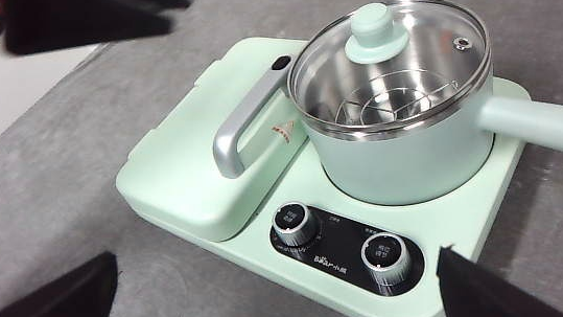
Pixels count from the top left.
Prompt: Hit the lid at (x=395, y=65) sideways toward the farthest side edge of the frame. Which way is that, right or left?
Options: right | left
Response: left

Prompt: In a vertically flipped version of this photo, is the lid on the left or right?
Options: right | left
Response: right

